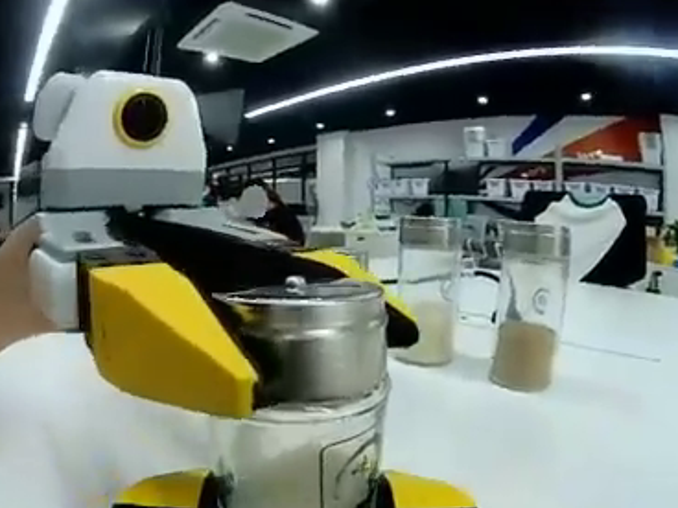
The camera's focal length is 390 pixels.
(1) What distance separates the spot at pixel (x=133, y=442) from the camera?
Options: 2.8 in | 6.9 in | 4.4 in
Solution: 6.9 in
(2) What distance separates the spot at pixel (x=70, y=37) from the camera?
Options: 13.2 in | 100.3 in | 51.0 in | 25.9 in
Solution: 100.3 in
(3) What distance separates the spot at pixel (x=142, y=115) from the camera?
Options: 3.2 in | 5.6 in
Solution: 5.6 in
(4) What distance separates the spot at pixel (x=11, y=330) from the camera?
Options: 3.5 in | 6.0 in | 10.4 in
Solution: 6.0 in
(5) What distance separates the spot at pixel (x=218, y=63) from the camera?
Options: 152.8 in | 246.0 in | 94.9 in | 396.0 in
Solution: 152.8 in
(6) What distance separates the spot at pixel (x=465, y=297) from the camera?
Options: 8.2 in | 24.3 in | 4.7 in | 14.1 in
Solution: 24.3 in
